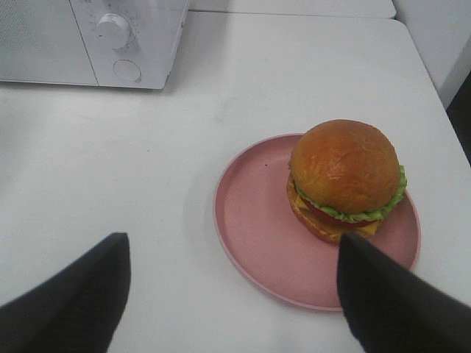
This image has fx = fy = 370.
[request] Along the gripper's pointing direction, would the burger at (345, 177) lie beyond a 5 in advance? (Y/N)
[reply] Y
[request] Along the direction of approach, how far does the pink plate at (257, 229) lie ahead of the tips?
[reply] 236 mm
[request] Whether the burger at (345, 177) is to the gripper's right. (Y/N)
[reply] Y
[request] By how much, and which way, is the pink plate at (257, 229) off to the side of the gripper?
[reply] right by 28 mm
